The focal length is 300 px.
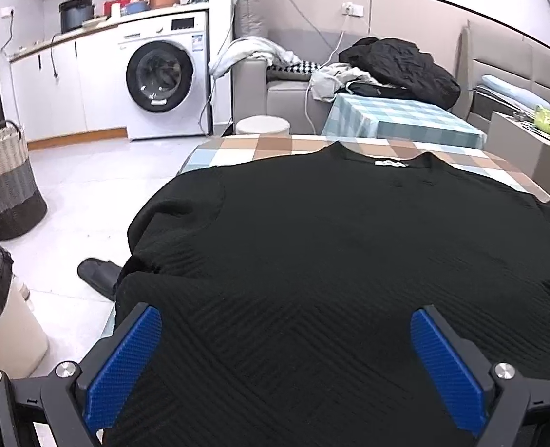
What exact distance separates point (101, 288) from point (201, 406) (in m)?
0.917

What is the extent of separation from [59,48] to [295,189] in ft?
8.591

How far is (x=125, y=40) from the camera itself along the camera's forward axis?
1.700m

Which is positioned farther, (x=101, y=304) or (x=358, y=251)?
(x=101, y=304)

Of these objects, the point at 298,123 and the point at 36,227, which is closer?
the point at 36,227

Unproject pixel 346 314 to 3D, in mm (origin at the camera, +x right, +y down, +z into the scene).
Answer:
(58, 75, 235)

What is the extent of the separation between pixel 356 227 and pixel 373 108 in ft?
4.081

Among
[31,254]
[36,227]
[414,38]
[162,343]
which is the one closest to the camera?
[162,343]

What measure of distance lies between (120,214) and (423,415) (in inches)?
57.97

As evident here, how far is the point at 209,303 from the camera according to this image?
23.0cm

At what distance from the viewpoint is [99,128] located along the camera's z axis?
2109 millimetres

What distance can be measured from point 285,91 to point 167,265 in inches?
69.01

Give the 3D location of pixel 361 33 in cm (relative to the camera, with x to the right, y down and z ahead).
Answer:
(75.9, -169.1, 220.5)

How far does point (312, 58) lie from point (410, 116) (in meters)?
1.290

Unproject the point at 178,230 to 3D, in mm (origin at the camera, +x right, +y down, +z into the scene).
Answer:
(-115, 8, 344)

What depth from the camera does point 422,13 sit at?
203.9 centimetres

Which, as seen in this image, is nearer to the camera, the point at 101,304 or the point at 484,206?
the point at 484,206

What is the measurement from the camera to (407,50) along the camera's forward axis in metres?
1.732

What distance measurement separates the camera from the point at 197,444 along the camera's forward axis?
15.4 centimetres

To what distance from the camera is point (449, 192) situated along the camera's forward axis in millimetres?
442

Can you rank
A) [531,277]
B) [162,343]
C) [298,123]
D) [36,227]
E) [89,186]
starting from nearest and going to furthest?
[162,343] < [531,277] < [36,227] < [89,186] < [298,123]

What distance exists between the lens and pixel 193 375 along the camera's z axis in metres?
0.191

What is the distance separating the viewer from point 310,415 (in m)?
0.175
